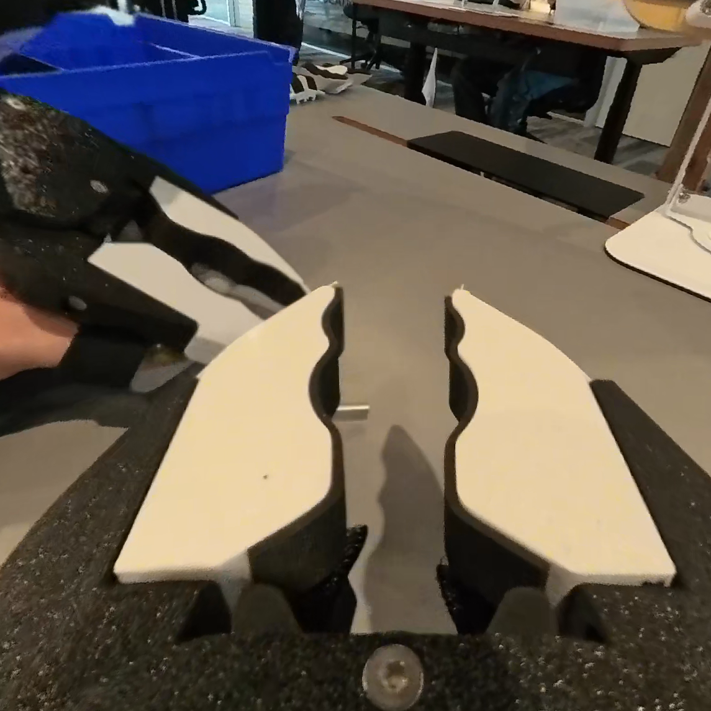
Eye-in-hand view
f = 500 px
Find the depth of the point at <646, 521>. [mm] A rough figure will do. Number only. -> 65
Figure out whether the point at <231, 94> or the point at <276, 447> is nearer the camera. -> point at <276, 447>
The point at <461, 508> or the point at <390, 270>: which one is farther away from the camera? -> point at <390, 270>
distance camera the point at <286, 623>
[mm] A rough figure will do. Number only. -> 58
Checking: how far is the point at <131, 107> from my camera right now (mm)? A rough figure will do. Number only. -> 330
